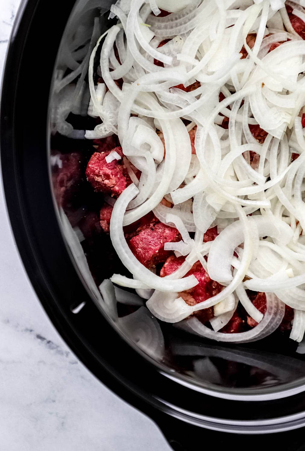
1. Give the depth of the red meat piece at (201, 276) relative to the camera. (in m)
0.334
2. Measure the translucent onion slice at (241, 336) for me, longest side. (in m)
0.066
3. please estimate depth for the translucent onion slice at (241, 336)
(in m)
0.335
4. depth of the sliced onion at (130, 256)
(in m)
0.329
